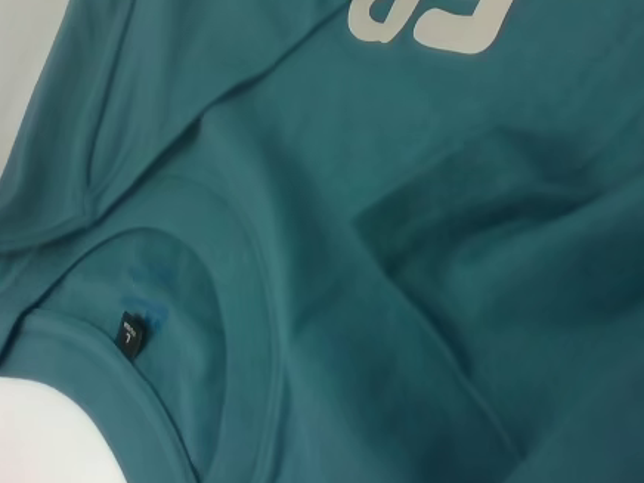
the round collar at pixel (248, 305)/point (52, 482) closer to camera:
the round collar at pixel (248, 305)
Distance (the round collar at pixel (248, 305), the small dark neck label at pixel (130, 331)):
0.07 metres
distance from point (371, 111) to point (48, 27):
0.25 metres
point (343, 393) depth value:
0.27 metres
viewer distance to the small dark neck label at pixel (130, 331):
0.36 metres
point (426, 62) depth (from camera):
0.30 metres
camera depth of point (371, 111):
0.30 metres
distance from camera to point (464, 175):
0.27 metres
